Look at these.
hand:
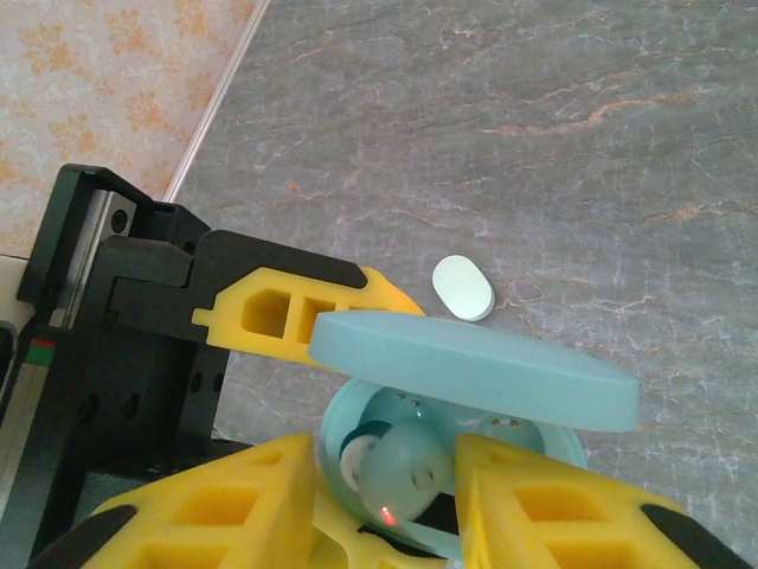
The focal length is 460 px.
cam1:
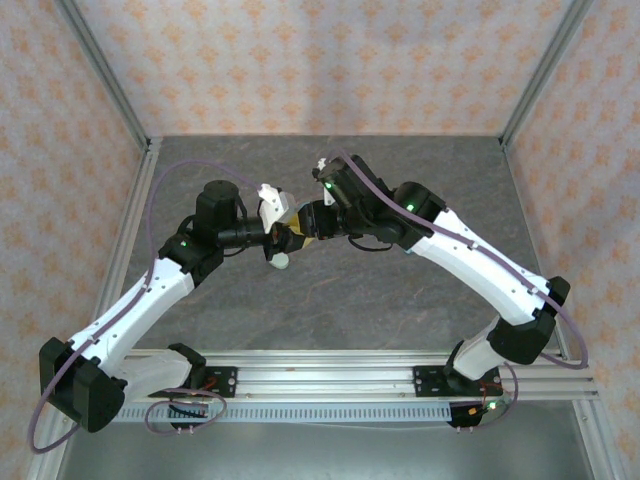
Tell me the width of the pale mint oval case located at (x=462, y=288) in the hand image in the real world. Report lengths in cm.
4.0
